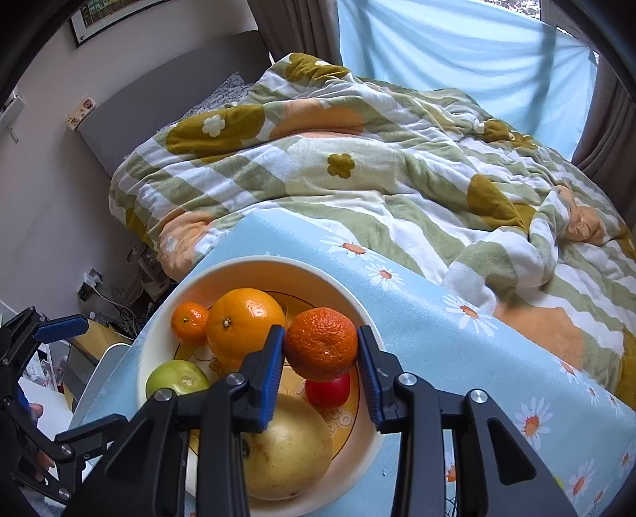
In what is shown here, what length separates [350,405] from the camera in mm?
152

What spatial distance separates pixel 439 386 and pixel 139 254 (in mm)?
1222

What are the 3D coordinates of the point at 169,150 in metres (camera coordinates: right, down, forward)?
(-0.480, -0.392, 0.609)

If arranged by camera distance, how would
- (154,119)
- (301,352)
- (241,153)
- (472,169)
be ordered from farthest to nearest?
(154,119), (241,153), (472,169), (301,352)

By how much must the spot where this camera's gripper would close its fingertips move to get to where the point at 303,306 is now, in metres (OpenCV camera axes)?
(-0.013, -0.009, 0.065)

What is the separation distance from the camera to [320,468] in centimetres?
10.1

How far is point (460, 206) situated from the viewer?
455mm

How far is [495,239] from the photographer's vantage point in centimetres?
32.8

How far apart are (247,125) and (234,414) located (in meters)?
0.748

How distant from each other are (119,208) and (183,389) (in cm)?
91.9

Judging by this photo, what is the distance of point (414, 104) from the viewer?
57.1 centimetres

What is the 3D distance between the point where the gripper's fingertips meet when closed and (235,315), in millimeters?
58

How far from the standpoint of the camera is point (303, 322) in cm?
11.2

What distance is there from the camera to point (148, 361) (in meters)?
0.164

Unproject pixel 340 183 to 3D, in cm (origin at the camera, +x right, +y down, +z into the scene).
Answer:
(5.0, -20.5, 53.8)

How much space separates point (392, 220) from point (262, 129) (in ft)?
1.550

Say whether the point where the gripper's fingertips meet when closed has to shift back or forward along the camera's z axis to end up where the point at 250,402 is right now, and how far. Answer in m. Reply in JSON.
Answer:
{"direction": "back", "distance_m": 0.058}

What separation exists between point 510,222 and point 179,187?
83.9 centimetres

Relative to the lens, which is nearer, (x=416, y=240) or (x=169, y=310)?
(x=169, y=310)

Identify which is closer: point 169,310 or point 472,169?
point 169,310

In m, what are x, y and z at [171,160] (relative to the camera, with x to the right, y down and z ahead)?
(-0.469, -0.355, 0.618)

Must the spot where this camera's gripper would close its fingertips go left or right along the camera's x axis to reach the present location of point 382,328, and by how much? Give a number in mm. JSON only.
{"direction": "right", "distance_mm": 49}

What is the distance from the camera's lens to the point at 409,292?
0.655 feet

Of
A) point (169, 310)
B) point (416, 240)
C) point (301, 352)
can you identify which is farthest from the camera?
point (416, 240)

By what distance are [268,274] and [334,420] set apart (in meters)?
0.122

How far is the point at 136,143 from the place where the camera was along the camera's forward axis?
2.377ft

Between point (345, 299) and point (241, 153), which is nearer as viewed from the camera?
point (345, 299)
